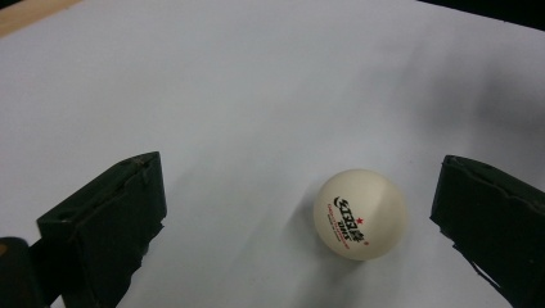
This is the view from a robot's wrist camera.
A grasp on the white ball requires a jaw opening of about 3.6 centimeters.
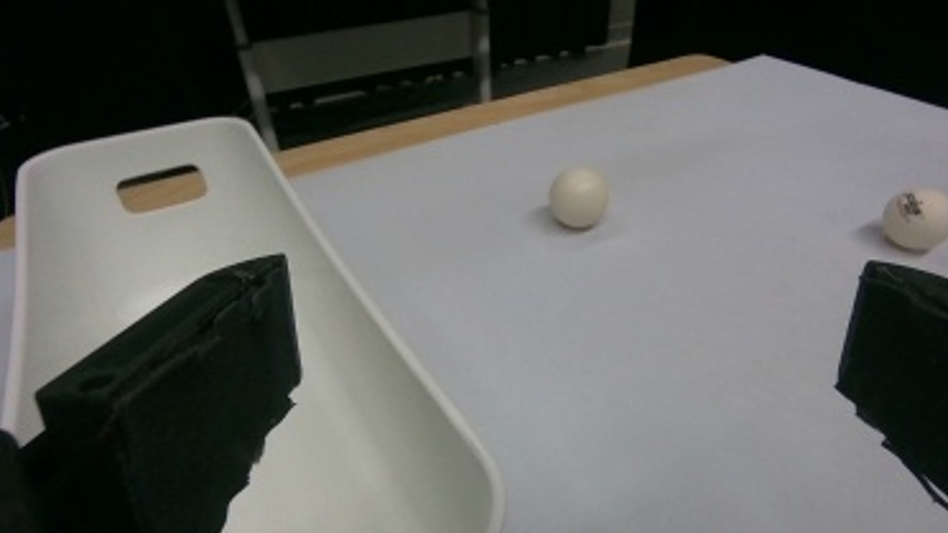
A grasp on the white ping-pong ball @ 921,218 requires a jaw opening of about 4.0 centimeters.
